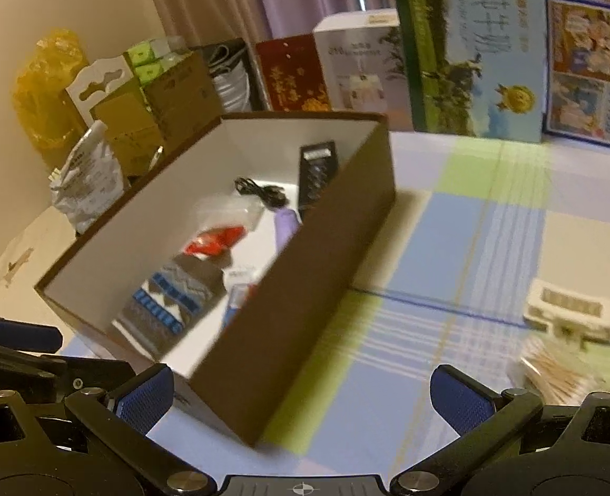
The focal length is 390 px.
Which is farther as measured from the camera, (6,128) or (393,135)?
(6,128)

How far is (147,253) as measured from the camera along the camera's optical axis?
458 mm

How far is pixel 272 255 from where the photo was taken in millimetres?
461

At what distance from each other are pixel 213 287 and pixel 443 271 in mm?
242

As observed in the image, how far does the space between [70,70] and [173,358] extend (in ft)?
4.591

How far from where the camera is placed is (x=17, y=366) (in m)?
0.127

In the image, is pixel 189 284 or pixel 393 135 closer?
pixel 189 284

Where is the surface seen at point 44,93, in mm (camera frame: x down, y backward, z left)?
(-606, -1179, 984)

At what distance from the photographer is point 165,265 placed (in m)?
0.454

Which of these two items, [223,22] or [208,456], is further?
[223,22]

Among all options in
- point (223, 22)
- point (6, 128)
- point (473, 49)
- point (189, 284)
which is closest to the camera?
point (189, 284)

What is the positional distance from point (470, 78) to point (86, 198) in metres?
1.102

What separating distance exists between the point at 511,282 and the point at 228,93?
1.427m

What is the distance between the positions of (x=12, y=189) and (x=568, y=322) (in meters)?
1.827

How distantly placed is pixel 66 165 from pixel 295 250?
1.051 meters

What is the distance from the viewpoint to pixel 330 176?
40.7cm

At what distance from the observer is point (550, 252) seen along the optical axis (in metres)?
0.364

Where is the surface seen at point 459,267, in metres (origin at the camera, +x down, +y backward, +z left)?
(0.019, -0.383, -0.159)

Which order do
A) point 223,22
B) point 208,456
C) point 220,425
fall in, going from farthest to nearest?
point 223,22, point 208,456, point 220,425

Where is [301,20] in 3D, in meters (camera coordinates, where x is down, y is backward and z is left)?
(-0.952, -1.457, 0.013)

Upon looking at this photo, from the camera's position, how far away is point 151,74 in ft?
4.374

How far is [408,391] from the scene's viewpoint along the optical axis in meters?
0.301

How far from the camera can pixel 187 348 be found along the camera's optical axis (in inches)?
15.19
